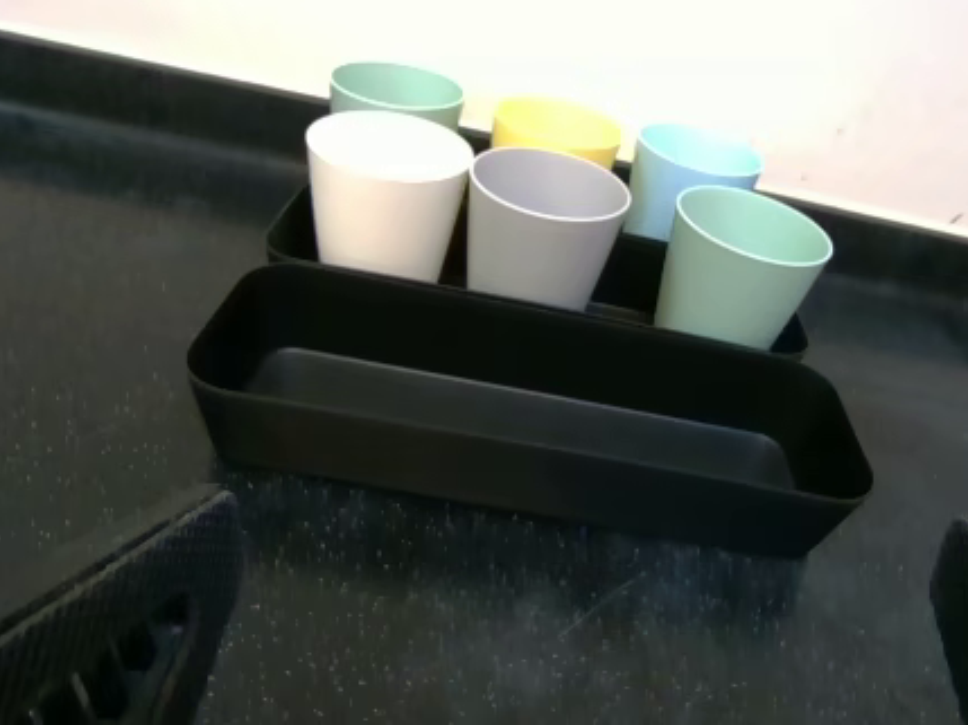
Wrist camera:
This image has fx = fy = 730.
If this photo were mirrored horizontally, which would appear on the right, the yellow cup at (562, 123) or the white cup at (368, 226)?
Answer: The white cup.
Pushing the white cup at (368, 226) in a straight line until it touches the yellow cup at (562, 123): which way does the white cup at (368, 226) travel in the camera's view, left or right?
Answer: Right.
